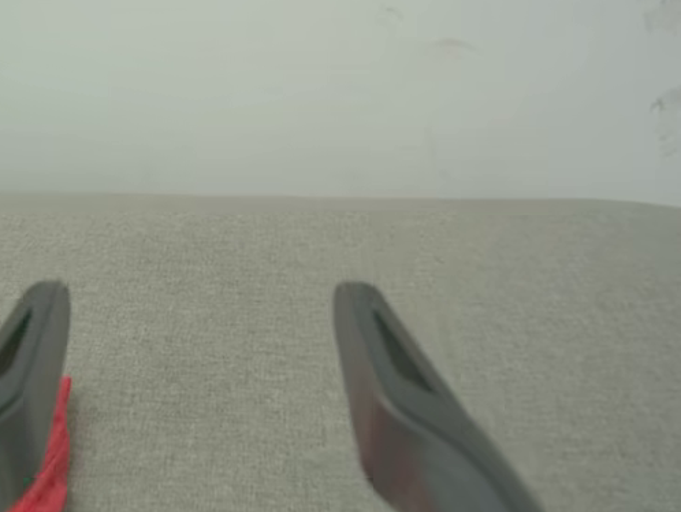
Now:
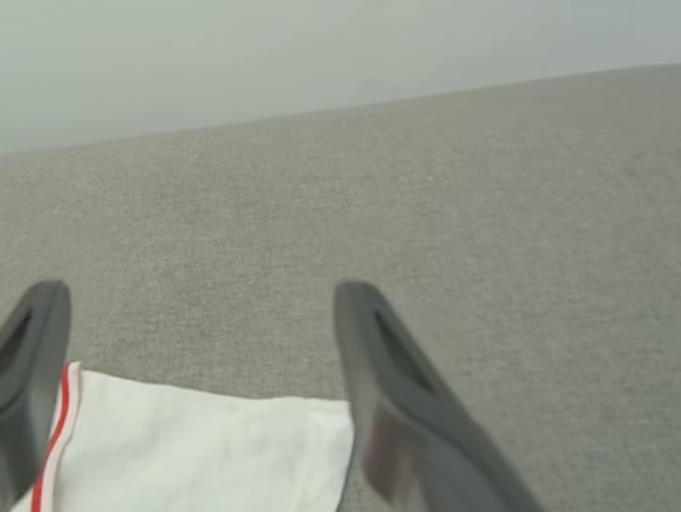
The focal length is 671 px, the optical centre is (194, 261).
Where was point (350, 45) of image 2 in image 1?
[340, 136]
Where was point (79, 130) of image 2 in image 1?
[63, 176]
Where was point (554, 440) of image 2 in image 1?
out of view
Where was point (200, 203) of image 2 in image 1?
[184, 275]
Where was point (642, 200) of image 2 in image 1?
[611, 334]
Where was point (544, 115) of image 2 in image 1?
[523, 236]
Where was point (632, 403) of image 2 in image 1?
out of view
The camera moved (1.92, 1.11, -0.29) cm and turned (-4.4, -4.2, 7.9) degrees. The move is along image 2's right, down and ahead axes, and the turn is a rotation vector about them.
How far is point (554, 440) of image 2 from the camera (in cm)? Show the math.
Same point in image 1: out of view, so can't triangulate
Estimated depth ≈ 24.4 cm
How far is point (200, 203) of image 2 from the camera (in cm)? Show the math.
Same point in image 1: (184, 275)
Lens distortion: small
Corrected for the turn = (184, 275) rotated by (4.4, 4.2, -7.9) degrees = (232, 221)
Parallax in x = 232 - 200 = 32 px
Pixels from centre = 232 - 194 = 38 px
Depth = (focal length × move right - pixels from centre × move ahead) / parallax = (671 × 1.92 - 38 × (-0.29)) / 32 = (1288.32 - (-11.02)) / 32 = 1299.34 / 32 = 40.6 cm
